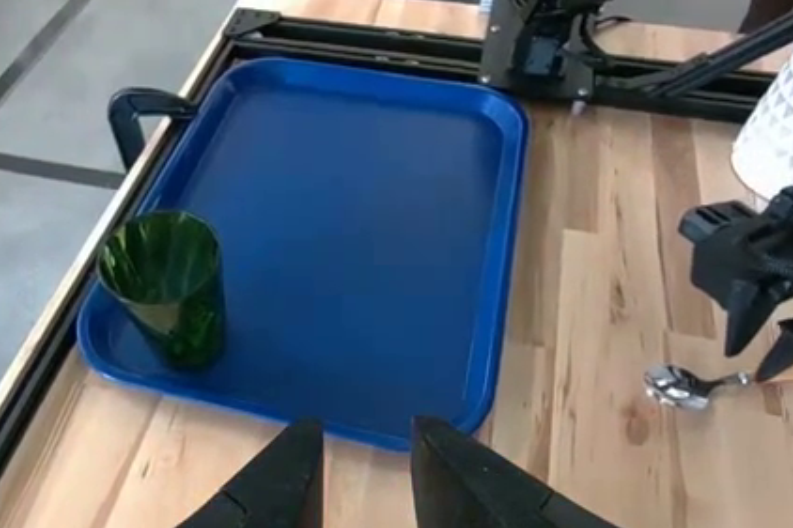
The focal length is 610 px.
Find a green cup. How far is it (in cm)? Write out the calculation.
Position in the image: (160, 254)
Endpoints: (130, 222), (222, 340)
Size in the image = sqrt((222 - 130)^2 + (340 - 222)^2) = 150 px
Real size: about 11.6 cm
Depth = focal length * real size / size in the image = 610 * 11.6 / 150 = 47.2 cm
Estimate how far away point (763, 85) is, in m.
0.680
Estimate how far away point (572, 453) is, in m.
0.470
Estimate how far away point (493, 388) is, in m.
0.480
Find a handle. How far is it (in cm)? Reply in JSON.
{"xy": [136, 104], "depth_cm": 66.5}
